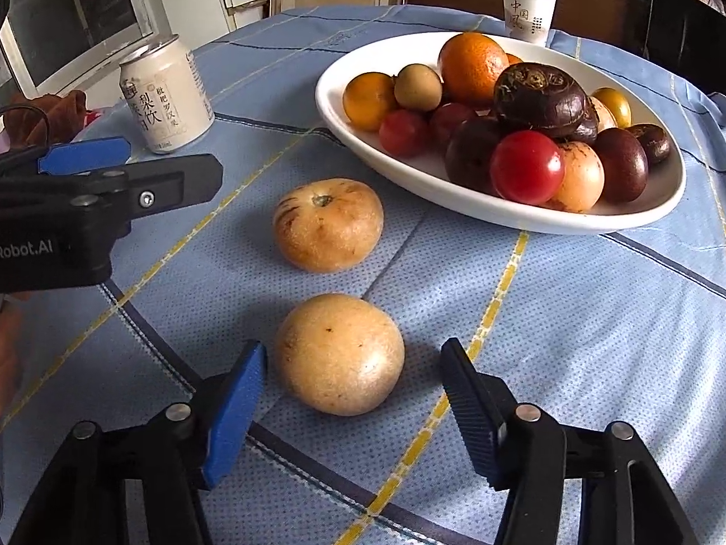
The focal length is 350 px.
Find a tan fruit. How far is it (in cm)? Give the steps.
Pixel: (329, 222)
Edge pixels: (275, 238), (382, 213)
Apparent size = sqrt((382 - 275)^2 + (238 - 213)^2) = 110 px
True size ≈ 4.5 cm
Distance = focal length * true size / apparent size = 350 * 4.5 / 110 = 14.3 cm
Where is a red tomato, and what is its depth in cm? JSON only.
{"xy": [525, 164], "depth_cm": 11.1}
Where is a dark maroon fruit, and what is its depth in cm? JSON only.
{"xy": [621, 154], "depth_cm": 13.1}
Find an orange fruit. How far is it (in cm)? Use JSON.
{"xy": [472, 61], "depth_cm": 15.4}
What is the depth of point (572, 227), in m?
0.118
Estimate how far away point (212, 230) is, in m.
0.182
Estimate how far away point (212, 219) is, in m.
0.188
